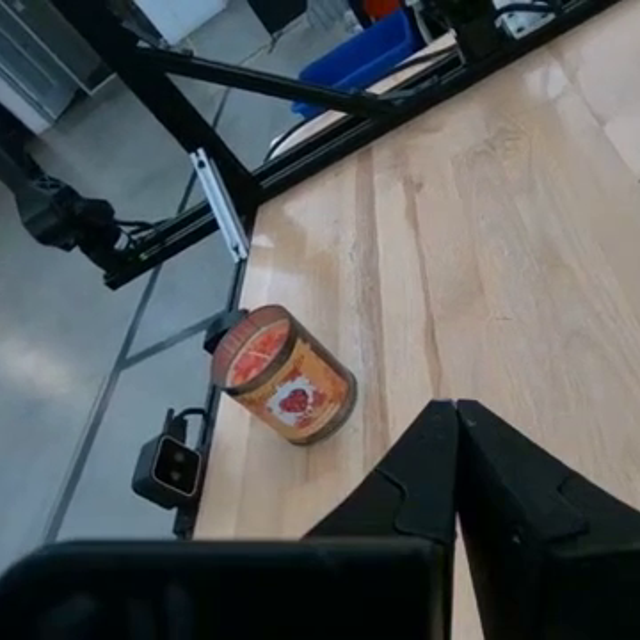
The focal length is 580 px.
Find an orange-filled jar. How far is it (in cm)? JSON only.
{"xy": [274, 367], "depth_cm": 40.5}
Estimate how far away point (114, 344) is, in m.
2.811
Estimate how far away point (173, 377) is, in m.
2.327
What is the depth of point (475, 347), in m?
0.433
